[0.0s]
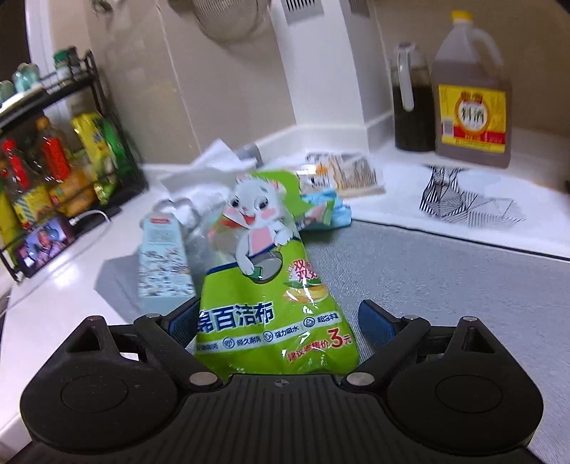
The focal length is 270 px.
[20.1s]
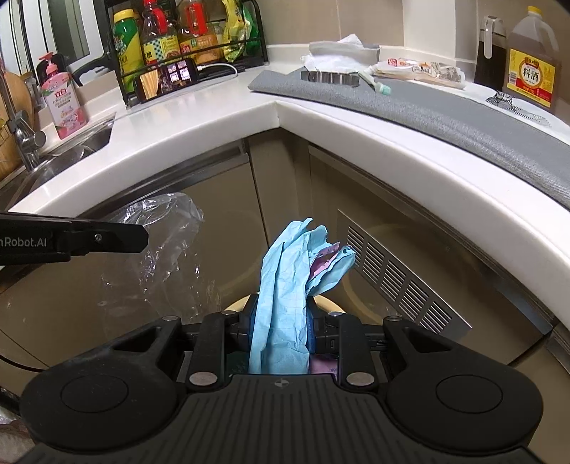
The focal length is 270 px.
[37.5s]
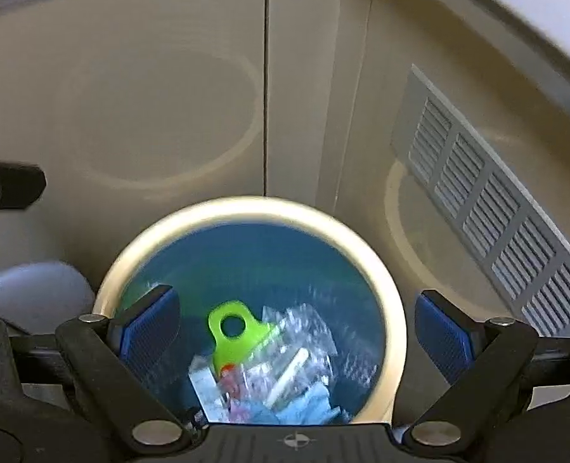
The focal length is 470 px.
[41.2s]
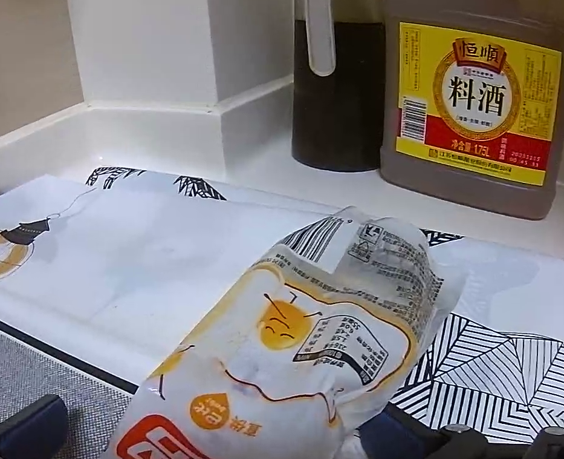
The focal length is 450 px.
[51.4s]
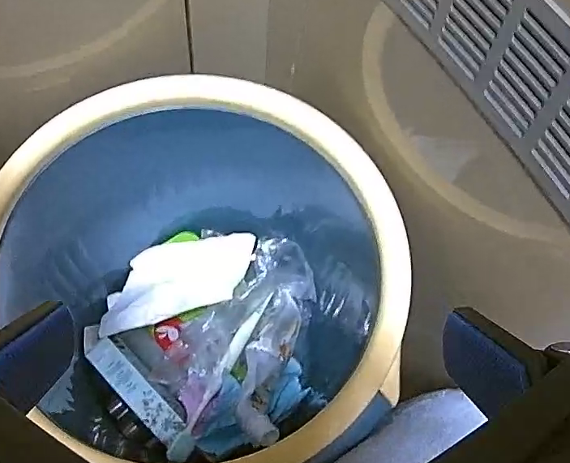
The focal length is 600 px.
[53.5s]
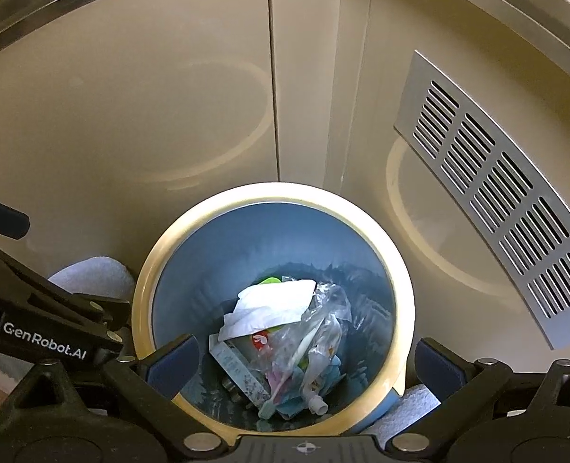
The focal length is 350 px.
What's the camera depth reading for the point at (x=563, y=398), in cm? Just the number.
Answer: 6.3
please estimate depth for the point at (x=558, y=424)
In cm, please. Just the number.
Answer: 4.6
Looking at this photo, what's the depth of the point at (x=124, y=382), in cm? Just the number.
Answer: 7.4
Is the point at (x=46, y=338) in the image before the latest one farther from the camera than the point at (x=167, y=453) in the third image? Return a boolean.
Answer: true
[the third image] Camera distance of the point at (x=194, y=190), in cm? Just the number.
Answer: 43.6
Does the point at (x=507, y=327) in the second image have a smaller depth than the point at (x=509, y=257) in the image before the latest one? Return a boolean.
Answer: true
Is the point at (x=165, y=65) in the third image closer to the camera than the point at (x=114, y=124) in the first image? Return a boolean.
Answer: true
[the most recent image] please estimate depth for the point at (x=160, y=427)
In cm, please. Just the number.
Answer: 5.9
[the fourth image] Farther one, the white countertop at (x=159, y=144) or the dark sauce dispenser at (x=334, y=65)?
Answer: white countertop
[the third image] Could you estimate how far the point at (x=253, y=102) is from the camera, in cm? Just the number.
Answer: 39.2
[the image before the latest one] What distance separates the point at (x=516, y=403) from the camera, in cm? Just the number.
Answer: 7.6
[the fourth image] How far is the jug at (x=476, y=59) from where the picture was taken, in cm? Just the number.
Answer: 25.7
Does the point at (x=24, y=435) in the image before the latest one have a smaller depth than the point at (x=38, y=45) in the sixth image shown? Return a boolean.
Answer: true
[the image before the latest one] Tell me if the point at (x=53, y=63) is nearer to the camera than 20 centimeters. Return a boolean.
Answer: false
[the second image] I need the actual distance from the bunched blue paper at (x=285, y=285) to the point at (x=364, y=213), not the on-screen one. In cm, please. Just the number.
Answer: 20.4
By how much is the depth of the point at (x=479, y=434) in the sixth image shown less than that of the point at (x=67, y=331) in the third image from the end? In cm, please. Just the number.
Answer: 13.1
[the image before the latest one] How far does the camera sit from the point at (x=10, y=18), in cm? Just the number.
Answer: 29.2
